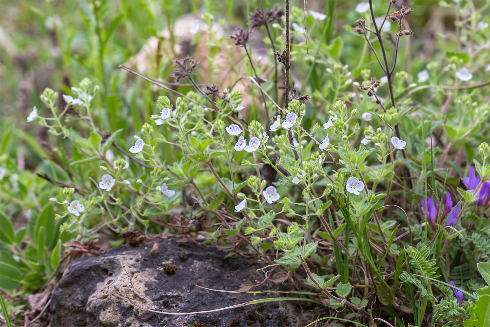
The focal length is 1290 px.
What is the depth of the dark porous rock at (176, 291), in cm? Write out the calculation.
Endpoints: (52, 295), (280, 295)
Real span ≈ 15.2 cm
Span in pixels = 280 - 52 = 228 px
Distance from the camera = focal length · real span / span in pixels = 1290 · 15.2 / 228 = 86.0 cm
